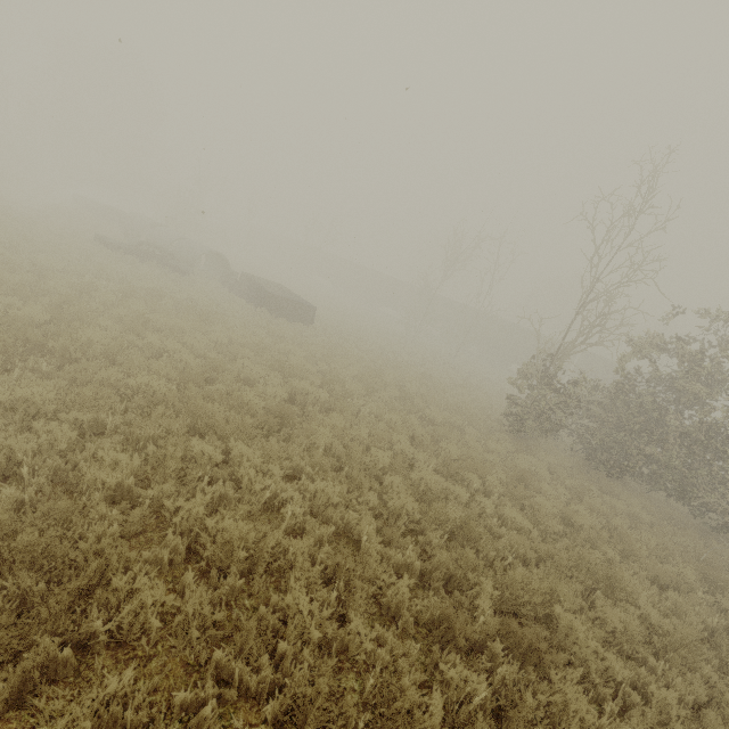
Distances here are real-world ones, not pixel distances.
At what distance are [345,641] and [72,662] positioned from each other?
2.51 metres

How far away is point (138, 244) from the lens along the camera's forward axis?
18.9m

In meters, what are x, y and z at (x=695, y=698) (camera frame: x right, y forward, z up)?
(4.96, 5.46, -5.01)

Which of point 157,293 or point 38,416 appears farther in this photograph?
point 157,293

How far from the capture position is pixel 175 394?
7.13 meters

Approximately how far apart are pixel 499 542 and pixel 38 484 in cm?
707

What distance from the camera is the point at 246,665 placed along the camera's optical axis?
3.59 meters

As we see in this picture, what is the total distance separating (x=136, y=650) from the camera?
336 centimetres

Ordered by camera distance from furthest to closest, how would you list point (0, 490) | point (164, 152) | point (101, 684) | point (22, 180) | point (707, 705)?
1. point (164, 152)
2. point (22, 180)
3. point (707, 705)
4. point (0, 490)
5. point (101, 684)

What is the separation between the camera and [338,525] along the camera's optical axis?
5.94 meters

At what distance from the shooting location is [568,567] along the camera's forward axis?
661 centimetres

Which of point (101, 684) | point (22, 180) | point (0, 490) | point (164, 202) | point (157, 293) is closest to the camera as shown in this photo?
point (101, 684)

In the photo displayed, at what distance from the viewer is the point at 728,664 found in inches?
241

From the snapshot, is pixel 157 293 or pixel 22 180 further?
pixel 22 180

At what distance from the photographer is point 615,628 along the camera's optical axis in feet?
19.8

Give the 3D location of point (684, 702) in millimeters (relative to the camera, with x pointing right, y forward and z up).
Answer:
(4503, 5137, -4759)

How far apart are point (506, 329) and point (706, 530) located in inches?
1106

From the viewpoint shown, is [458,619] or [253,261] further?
[253,261]

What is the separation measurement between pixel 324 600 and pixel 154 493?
255 cm
